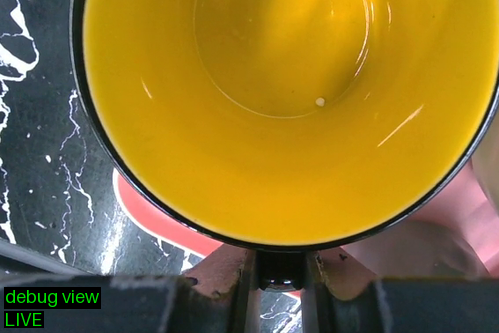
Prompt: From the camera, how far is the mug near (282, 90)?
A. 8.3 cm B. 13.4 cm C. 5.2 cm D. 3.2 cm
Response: B

